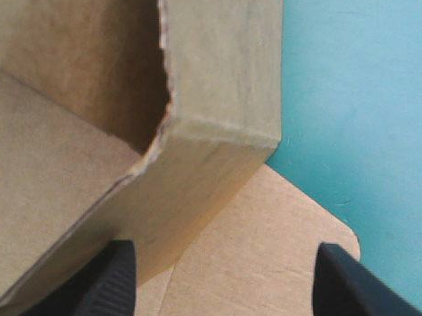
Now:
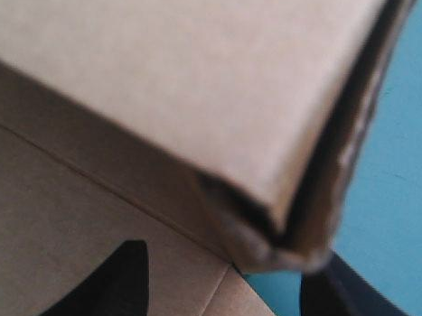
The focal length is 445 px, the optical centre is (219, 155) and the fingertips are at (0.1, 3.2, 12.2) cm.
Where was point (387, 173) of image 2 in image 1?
[340, 12]
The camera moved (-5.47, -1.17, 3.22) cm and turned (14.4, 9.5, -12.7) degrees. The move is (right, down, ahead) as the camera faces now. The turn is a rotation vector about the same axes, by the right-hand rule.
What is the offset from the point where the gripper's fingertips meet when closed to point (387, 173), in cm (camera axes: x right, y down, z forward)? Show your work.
In image 1: (340, 12)
Lens distortion: small
Corrected for the turn = (340, 12) rotated by (-14.4, -9.5, 12.7) degrees = (275, 150)
Parallax in x = 275 − 387 = -112 px
Pixels from centre = 275 − 219 = 56 px
Depth = (focal length × move right − pixels from centre × move ahead) ÷ parallax = (445 × (-5.47) − 56 × 3.22) ÷ (-112) = (-2434.15 − 180.32) ÷ (-112) = -2614.47 ÷ (-112) = 23.3 cm
Right of the camera = (x − centre x) × depth ÷ focal length = (387 − 219) × 23.3 ÷ 445 = 8.8 cm
Down from the camera = (y − centre y) × depth ÷ focal length = (173 − 155) × 23.3 ÷ 445 = 0.9 cm
Offset = (right, down, depth) − fingertips = (8.8, 0.9, 23.3) − (0.1, 3.2, 12.2) = (8.7, -2.3, 11.1) cm
Between the fingers? no
